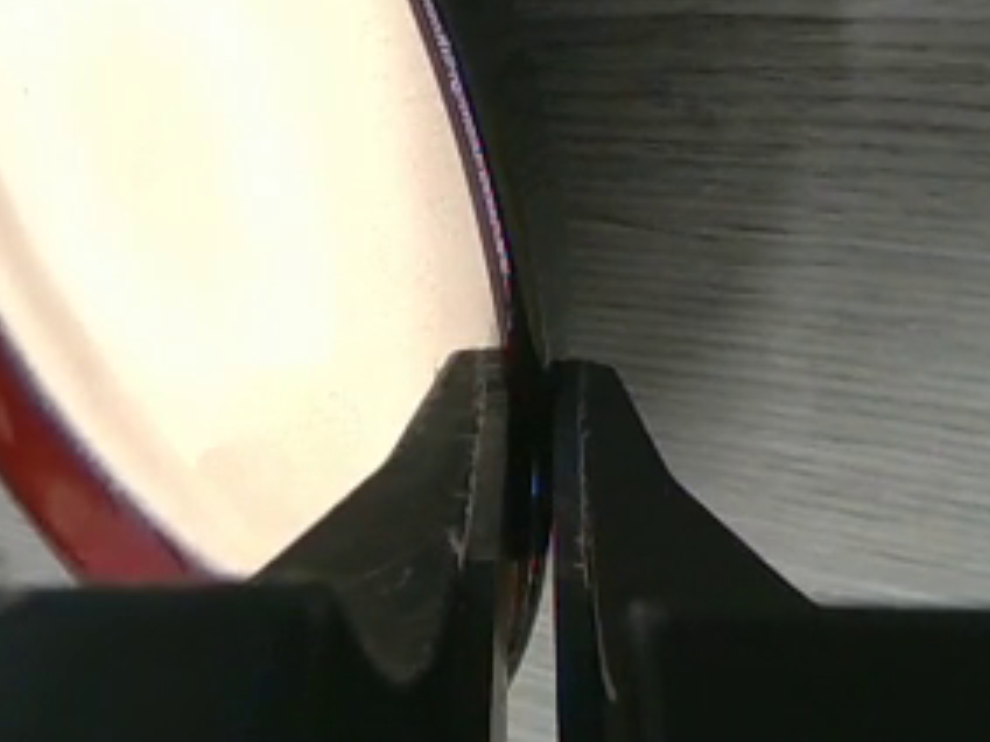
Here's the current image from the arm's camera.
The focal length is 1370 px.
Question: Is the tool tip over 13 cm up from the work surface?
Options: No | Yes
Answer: No

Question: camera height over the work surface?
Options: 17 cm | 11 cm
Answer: 17 cm

